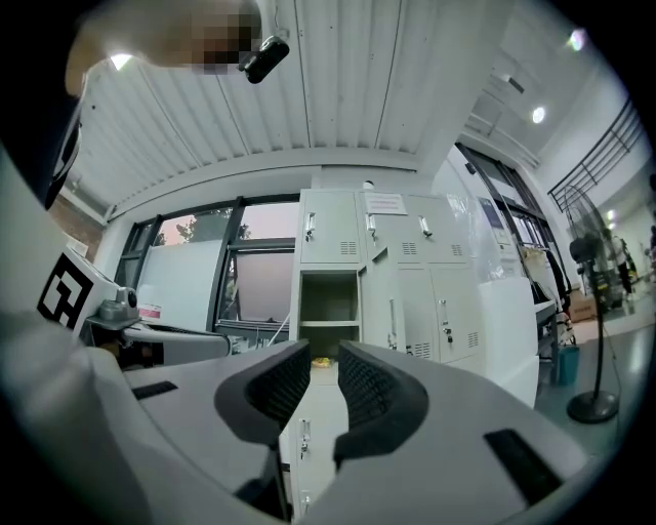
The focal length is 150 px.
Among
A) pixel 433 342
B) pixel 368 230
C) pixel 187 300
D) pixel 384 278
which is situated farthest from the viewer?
pixel 187 300

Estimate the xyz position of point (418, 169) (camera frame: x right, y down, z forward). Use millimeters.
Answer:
(1008, -1030, 1384)

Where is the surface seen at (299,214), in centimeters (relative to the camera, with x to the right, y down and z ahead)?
(-12.6, -24.3, 73.1)

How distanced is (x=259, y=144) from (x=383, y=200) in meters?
1.511

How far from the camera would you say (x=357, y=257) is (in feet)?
2.110

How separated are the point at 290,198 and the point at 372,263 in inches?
60.13

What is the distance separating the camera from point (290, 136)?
4.284ft

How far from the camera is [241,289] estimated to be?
139.4 centimetres

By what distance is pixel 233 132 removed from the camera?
3.827ft

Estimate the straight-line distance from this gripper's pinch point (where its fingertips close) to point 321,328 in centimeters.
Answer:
89.4

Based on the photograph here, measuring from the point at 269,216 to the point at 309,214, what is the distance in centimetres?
114.1

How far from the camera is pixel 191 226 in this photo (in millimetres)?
1670

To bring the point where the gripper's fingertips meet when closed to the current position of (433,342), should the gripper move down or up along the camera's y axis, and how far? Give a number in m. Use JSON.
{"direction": "down", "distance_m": 0.257}

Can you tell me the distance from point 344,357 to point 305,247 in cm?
59.4

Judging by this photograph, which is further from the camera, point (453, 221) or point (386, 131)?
point (386, 131)

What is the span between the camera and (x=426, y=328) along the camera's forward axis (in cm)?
52.9

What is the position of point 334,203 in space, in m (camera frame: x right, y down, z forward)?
(0.045, -0.307, 0.747)

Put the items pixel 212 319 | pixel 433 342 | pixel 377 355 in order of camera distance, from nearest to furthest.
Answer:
pixel 377 355
pixel 433 342
pixel 212 319

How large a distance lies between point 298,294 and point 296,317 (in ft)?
0.285

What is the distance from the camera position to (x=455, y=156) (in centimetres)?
159.8

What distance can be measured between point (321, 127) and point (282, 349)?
1792 mm

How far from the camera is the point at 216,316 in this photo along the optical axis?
47.93 inches

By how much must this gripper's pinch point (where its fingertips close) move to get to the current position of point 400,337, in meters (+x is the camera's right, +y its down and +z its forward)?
(0.178, 0.115, 0.212)

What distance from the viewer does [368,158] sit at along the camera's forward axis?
1.407m

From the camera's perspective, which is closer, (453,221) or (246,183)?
(453,221)

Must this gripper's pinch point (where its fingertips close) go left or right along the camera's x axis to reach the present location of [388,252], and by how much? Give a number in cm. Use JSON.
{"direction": "right", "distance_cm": 17.8}
